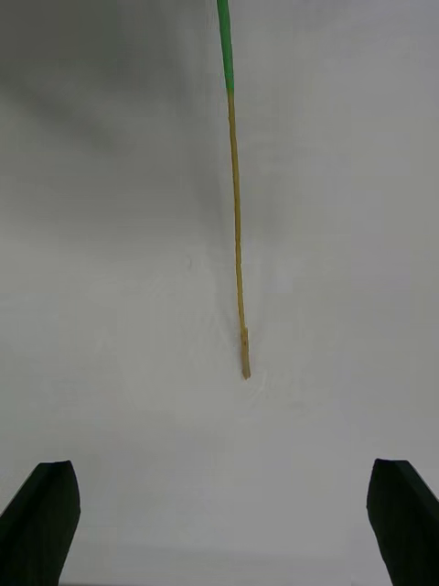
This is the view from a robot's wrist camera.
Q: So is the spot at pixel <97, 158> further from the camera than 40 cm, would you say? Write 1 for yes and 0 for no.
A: 0
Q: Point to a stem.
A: <236, 229>
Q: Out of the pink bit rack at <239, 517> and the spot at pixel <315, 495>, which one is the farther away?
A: not found
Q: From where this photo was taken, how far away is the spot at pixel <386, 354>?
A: 23.3 cm
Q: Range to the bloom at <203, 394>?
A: not in frame
